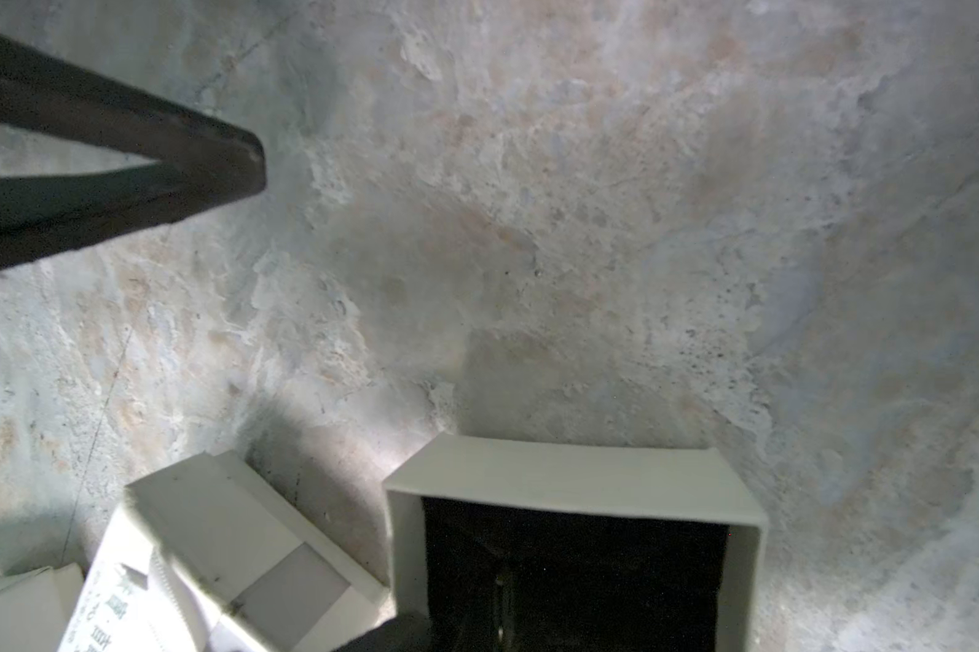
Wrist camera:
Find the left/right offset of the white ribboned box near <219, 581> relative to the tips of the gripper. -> Left 7 centimetres
